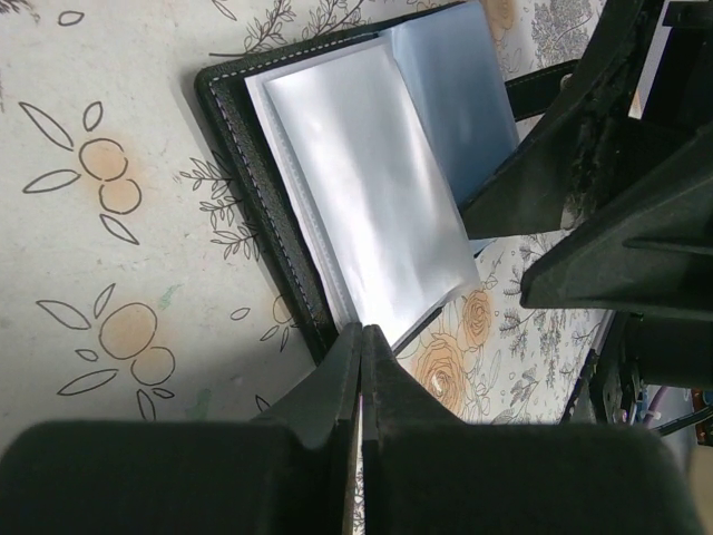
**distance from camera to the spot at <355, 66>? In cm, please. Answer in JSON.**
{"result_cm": 15.0}

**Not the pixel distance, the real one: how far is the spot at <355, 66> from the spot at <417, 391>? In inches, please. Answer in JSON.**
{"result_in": 4.1}

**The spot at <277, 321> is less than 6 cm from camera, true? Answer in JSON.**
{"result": false}

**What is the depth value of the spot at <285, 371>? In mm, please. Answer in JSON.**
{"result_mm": 136}

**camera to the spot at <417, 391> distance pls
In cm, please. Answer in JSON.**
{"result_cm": 9.1}

